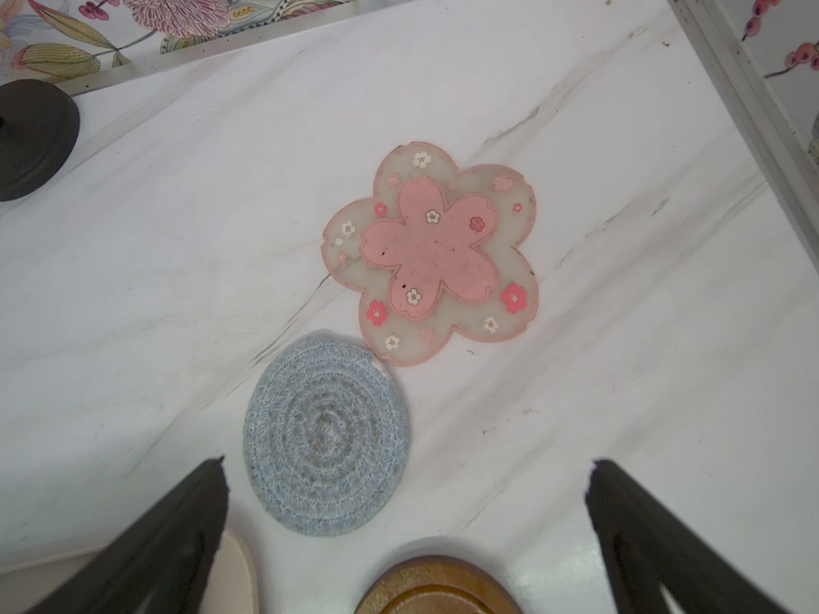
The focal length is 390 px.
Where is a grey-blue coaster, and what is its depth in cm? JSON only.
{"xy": [328, 434], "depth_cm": 24.3}
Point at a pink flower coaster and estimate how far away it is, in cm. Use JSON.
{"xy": [432, 252], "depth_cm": 27.2}
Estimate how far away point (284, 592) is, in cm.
22.2
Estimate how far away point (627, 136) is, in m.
0.281
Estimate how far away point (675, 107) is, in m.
0.283
